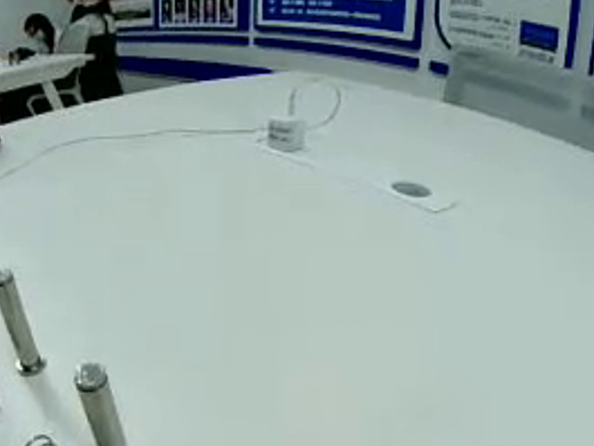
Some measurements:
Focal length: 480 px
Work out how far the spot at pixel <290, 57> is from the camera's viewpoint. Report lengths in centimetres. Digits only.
280.9

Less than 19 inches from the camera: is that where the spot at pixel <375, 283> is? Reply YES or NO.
YES.

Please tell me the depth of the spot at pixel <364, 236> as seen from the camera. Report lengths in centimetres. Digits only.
36.9

